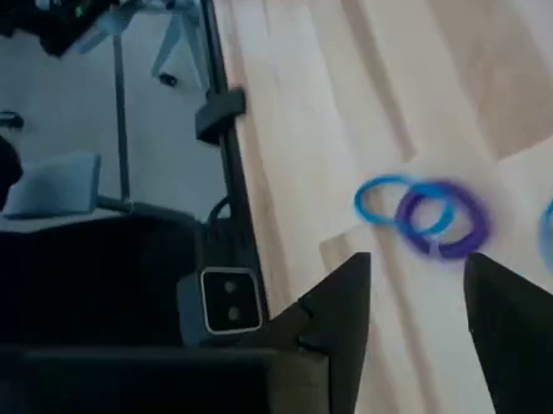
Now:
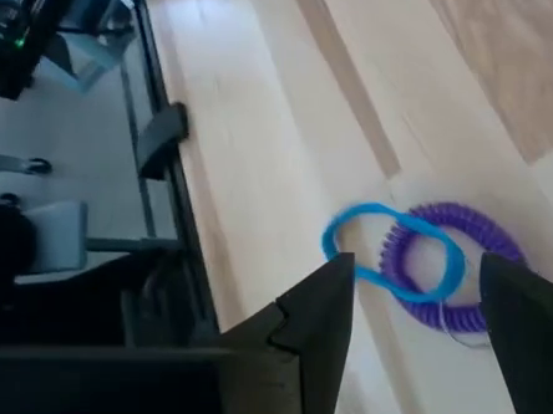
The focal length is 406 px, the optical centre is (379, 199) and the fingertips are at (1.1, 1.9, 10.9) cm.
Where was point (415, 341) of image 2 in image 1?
[414, 269]
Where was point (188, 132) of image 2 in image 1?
[245, 110]
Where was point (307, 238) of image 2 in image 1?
[340, 195]
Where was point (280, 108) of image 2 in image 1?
[328, 103]
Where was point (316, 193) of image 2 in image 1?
[350, 165]
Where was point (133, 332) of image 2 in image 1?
[202, 250]
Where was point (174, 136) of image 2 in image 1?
[234, 112]
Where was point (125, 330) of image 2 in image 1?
[196, 252]
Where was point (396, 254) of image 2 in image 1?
[406, 210]
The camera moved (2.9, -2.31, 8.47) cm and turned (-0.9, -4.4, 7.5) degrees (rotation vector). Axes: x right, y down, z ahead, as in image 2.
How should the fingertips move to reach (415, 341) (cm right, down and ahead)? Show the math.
In image 1: (414, 269)
Lens distortion: small
Without the rotation = (414, 269) rotated by (0.9, 4.4, -7.5) degrees = (454, 256)
Disparity in y = 256 - 341 = -85 px
Pixels from centre = 256 - 199 = 57 px
Depth = (focal length * move down - pixels from centre * move ahead) / disparity = (406 * (-2.31) - 57 * 8.47) / (-85) = (-937.86 - 482.79) / (-85) = -1420.65 / (-85) = 16.7 cm
Right of the camera = (x - centre x) * depth / focal length = (415 - 379) * 16.7 / 406 = 1.5 cm
Down from the camera = (y - centre y) * depth / focal length = (341 - 199) * 16.7 / 406 = 5.8 cm
Offset = (right, down, depth) - fingertips = (1.5, 5.8, 16.7) - (1.1, 1.9, 10.9) = (0.4, 3.9, 5.8) cm
Would closing now pinch that exact spot? no
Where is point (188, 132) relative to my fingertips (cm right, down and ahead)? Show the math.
In image 1: (245, 110)
Lens distortion: small
Without the rotation = (245, 110) rotated by (0.9, 4.4, -7.5) degrees = (268, 121)
Disparity in x = 268 - 188 = 80 px
Pixels from centre = 268 - 379 = -111 px
Depth = (focal length * move right - pixels from centre * move ahead) / disparity = (406 * 2.9 - (-111) * 8.47) / 80 = (1177.4 - (-940.17)) / 80 = 2117.57 / 80 = 26.5 cm
Right of the camera = (x - centre x) * depth / focal length = (188 - 379) * 26.5 / 406 = -12.5 cm
Down from the camera = (y - centre y) * depth / focal length = (132 - 199) * 26.5 / 406 = -4.4 cm
Offset = (right, down, depth) - fingertips = (-12.5, -4.4, 26.5) - (1.1, 1.9, 10.9) = (-13.6, -6.3, 15.6) cm
Would closing now pinch that exact spot? no
